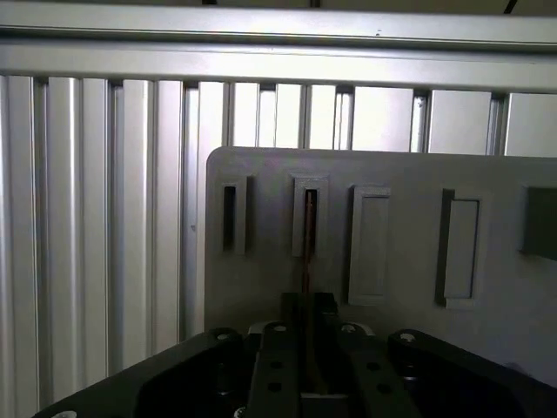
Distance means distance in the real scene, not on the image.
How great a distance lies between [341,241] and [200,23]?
0.428 ft

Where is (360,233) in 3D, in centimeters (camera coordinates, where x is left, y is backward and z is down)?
(-3.9, -16.5, 1.0)

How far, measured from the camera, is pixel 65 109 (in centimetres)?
17.9

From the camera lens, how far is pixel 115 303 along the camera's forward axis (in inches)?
7.41

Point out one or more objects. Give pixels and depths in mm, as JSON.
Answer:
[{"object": "grey tray", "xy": [392, 173], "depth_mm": 168}]

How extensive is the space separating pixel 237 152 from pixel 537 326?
17.7 cm

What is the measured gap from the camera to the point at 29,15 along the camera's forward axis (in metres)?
0.174

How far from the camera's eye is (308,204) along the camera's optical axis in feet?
0.527

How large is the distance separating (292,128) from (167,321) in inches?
4.87

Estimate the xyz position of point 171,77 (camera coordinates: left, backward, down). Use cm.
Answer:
(5.5, -17.6, -6.9)

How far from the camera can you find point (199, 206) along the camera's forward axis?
7.14 inches

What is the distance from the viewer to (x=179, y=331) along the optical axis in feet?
0.616

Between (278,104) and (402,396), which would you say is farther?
(278,104)

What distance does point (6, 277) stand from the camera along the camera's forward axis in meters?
0.187

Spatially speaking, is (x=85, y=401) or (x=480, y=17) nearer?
(x=85, y=401)

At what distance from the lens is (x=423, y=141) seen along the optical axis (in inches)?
6.97

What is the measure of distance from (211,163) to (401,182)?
0.094m
